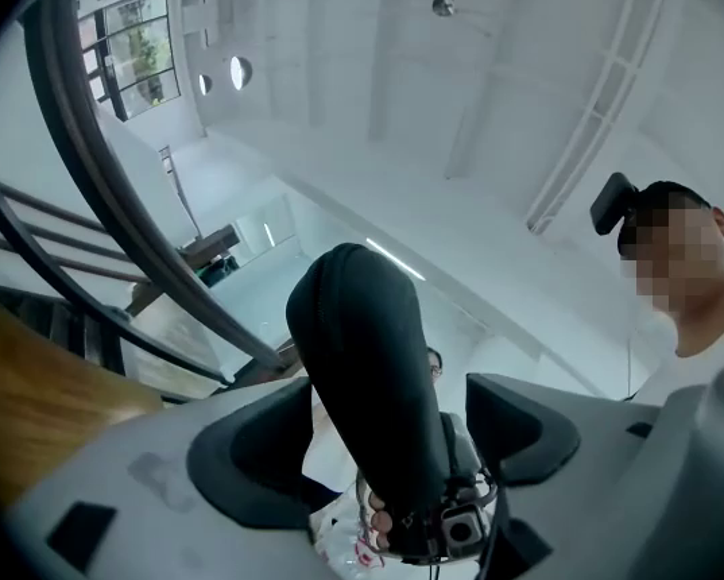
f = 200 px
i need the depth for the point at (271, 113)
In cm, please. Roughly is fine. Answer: 357 cm
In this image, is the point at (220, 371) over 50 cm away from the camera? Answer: yes
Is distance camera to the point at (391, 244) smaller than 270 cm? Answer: yes
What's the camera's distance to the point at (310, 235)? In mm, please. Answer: 4035 mm
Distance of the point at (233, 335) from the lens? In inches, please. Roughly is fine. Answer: 26 in
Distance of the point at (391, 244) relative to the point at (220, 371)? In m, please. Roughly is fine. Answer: 1.44 m
